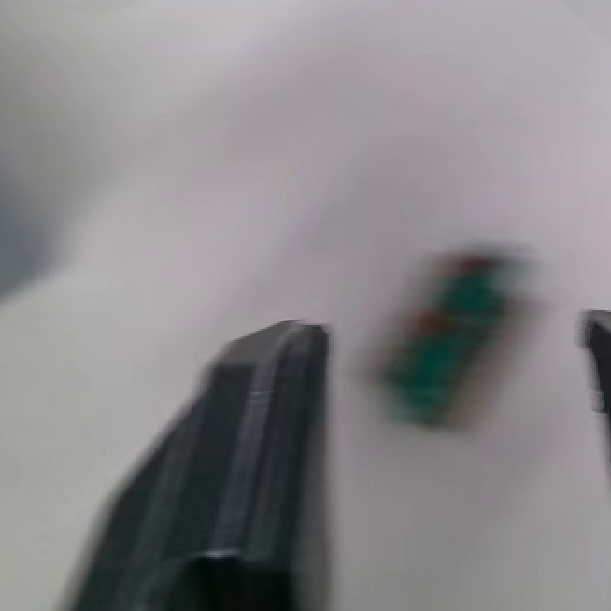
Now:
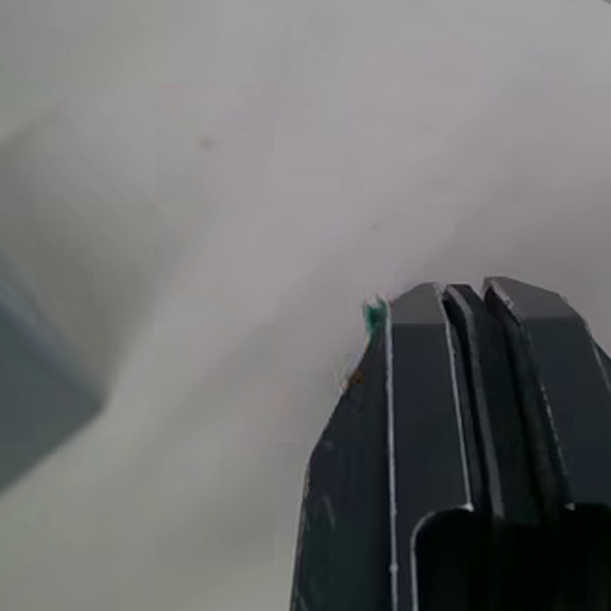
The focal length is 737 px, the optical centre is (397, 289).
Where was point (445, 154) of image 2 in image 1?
[359, 50]
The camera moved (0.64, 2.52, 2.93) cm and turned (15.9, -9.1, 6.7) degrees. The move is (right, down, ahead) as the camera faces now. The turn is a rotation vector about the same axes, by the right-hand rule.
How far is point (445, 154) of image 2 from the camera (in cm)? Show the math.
Same point in image 1: (359, 50)
Lens distortion: small
Corrected for the turn = (359, 50) rotated by (-15.9, 9.1, -6.7) degrees = (461, 261)
Parallax in y = 261 - 154 = 107 px
Pixels from centre = 261 - 289 = -28 px
Depth = (focal length · move down - pixels from centre · move ahead) / parallax = (737 · 2.52 - (-28) · 2.93) / 107 = (1857.24 - (-82.04)) / 107 = 1939.28 / 107 = 18.1 cm
